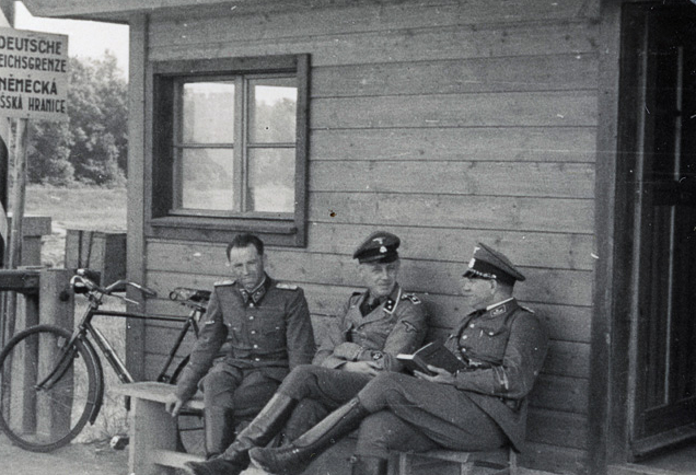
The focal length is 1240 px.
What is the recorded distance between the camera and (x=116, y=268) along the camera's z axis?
26.8 feet

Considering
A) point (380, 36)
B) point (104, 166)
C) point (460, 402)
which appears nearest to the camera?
point (460, 402)

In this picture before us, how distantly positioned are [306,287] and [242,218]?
695 mm

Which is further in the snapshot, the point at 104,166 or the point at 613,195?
the point at 104,166

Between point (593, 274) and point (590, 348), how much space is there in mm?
362

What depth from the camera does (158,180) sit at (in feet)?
25.9

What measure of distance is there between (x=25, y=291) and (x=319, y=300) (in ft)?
6.93

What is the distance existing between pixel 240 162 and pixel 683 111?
104 inches

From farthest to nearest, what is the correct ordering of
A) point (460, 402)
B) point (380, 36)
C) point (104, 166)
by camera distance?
1. point (104, 166)
2. point (380, 36)
3. point (460, 402)

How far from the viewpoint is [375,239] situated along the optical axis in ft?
20.6

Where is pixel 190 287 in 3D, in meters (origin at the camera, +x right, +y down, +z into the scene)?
(-0.98, 0.31, 7.75)

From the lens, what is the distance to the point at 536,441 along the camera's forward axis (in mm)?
6258

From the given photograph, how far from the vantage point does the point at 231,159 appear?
769 cm

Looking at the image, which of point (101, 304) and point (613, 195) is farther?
point (101, 304)

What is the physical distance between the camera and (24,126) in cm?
799

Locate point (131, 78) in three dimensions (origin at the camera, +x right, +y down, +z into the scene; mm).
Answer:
(-1401, -1032, 8018)

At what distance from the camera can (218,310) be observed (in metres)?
6.66

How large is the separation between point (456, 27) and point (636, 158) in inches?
46.8

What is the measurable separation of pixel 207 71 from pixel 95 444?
2.52 meters

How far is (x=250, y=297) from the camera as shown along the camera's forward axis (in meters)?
6.55

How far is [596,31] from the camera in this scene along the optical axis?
5974 mm

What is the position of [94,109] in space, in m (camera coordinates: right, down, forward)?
(-3.68, -1.85, 17.97)

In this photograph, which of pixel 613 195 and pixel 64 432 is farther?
pixel 64 432
